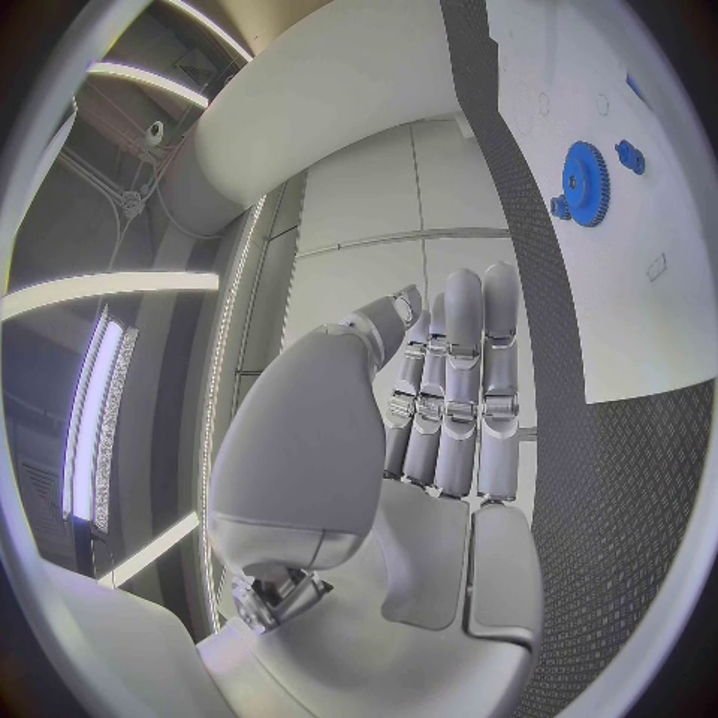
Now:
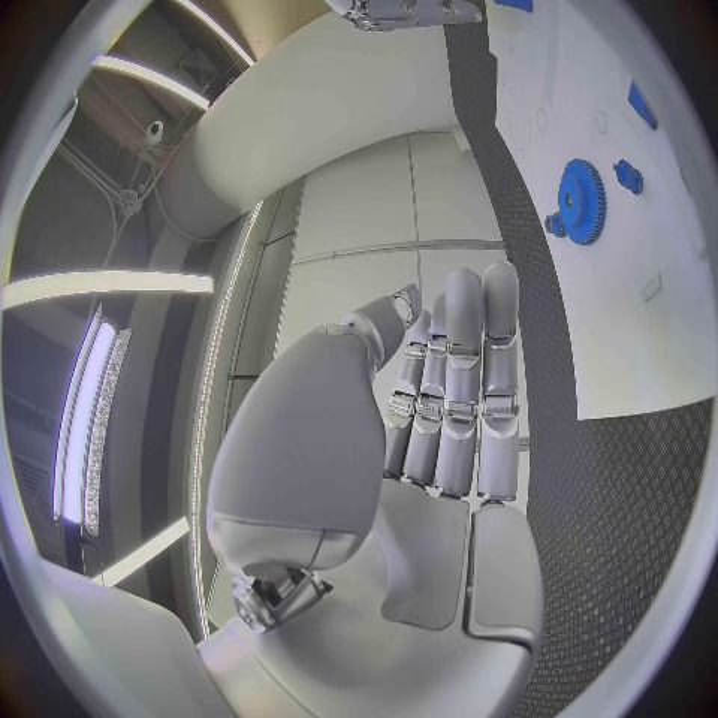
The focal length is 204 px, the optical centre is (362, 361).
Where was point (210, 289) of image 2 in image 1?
[215, 286]
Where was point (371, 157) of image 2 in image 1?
[374, 148]
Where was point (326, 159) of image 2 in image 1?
[328, 151]
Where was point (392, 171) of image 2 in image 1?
[395, 161]
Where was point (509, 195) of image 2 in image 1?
[513, 180]
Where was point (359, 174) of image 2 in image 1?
[362, 165]
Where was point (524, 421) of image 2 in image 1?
[530, 410]
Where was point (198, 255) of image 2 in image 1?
[202, 252]
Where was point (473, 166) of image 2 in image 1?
[477, 154]
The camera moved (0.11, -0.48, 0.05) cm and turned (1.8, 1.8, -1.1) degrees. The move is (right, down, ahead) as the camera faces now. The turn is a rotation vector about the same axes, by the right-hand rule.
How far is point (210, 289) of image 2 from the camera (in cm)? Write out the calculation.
In image 1: (215, 286)
Lens distortion: too large to triangulate
Depth by eye ≈ 128.8 cm
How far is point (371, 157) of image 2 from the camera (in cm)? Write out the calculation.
In image 1: (374, 148)
Lens distortion: small
Corrected for the turn = (374, 148) rotated by (-1.8, -1.8, 1.1) degrees = (371, 161)
Parallax in y = 161 − 157 = 4 px, too small to triangulate
Depth by eye ≈ 138.8 cm
